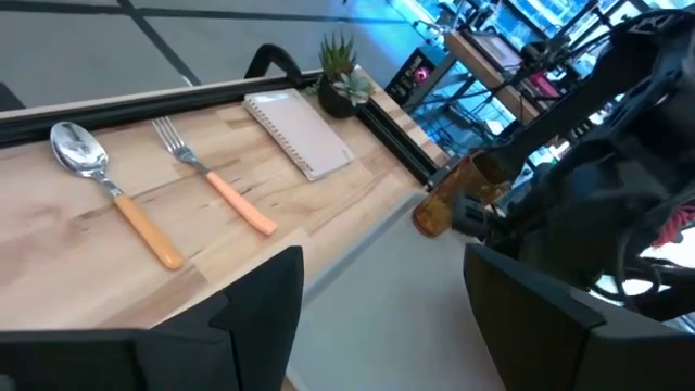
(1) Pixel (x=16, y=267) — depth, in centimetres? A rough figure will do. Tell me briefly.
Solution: The camera is separated from pixel (x=16, y=267) by 29 cm.
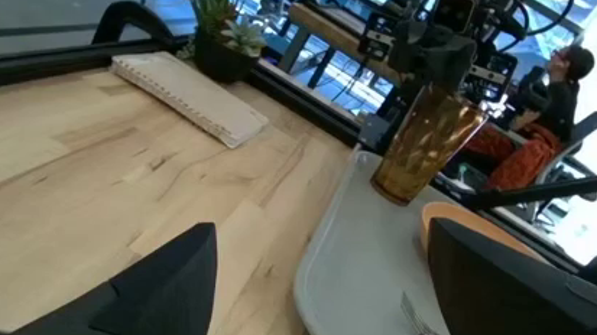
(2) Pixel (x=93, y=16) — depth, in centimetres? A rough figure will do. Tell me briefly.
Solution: The camera is separated from pixel (x=93, y=16) by 340 cm.
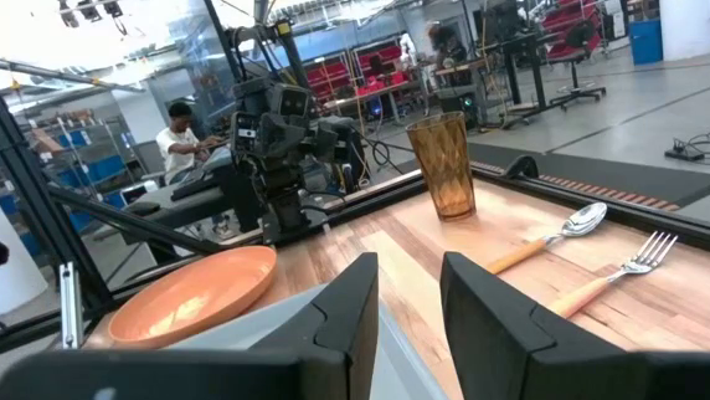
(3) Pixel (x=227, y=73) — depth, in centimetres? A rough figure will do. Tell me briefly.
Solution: The camera is separated from pixel (x=227, y=73) by 111 cm.
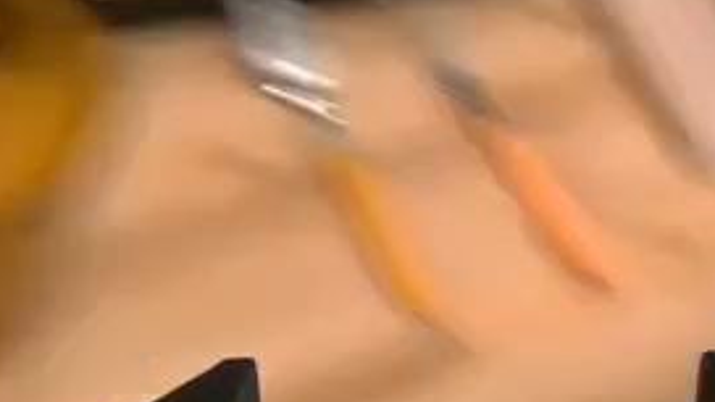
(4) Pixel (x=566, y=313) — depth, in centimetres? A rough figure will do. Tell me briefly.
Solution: The camera is separated from pixel (x=566, y=313) by 47 cm.
